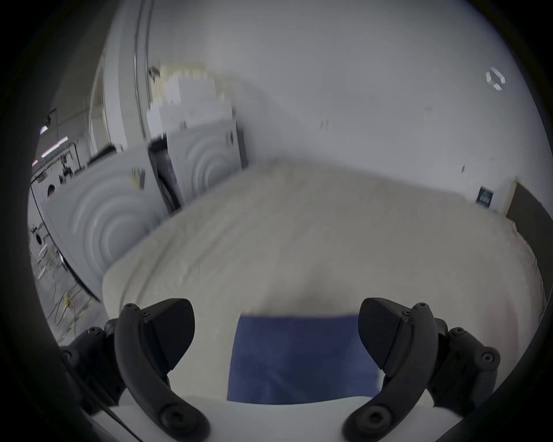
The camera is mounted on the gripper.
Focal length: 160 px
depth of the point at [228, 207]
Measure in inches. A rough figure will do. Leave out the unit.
24
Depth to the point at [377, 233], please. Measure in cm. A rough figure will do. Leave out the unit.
42
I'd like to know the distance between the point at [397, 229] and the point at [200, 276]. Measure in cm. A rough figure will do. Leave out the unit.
59
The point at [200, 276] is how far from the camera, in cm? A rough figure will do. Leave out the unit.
36
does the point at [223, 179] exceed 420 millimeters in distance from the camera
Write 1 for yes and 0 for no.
1
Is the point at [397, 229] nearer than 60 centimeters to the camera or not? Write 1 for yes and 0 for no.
1
